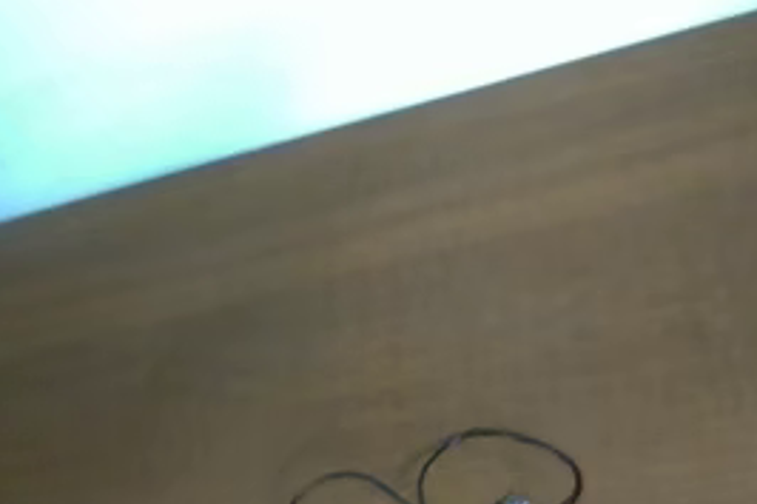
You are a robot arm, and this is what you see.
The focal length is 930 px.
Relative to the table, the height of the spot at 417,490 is 0 centimetres.
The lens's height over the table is 58 centimetres.
